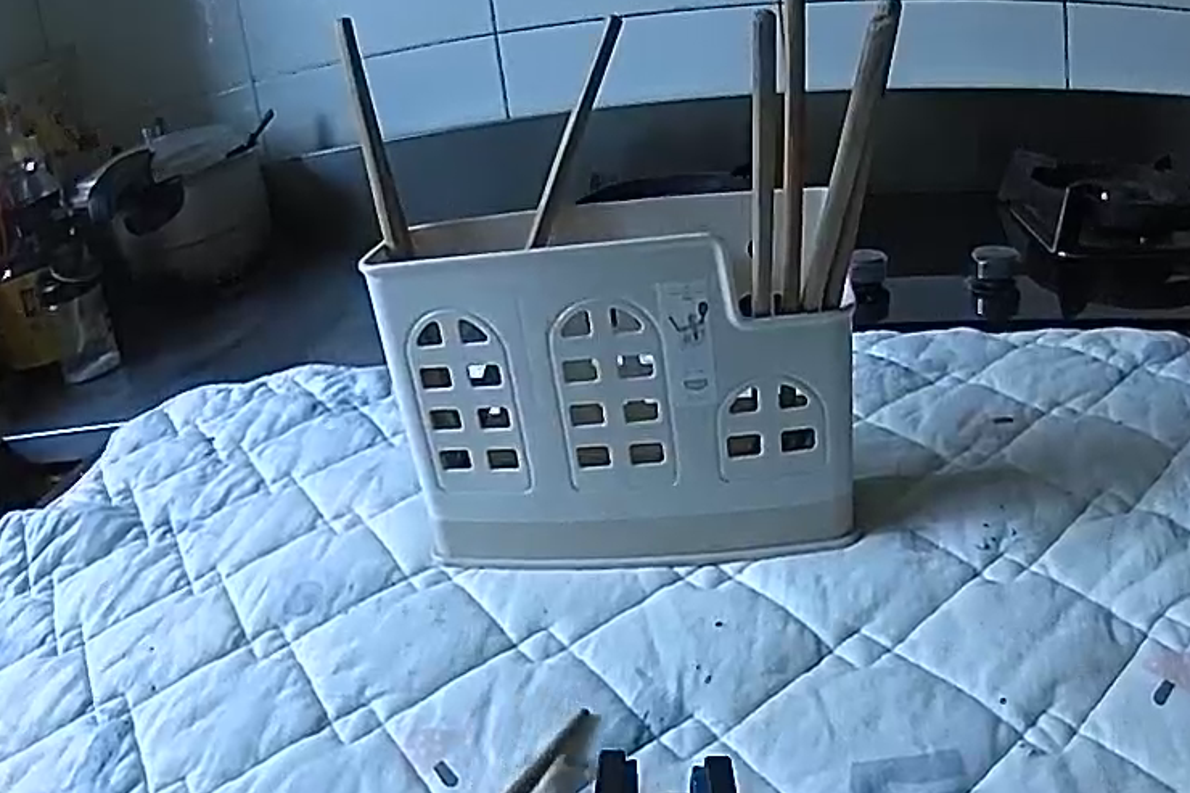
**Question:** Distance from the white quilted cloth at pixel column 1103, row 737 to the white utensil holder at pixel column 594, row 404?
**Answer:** 0.23 m

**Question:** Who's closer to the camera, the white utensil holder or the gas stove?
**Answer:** the white utensil holder

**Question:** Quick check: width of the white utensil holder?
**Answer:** 0.19 m

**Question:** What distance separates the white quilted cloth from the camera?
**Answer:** 0.31 m

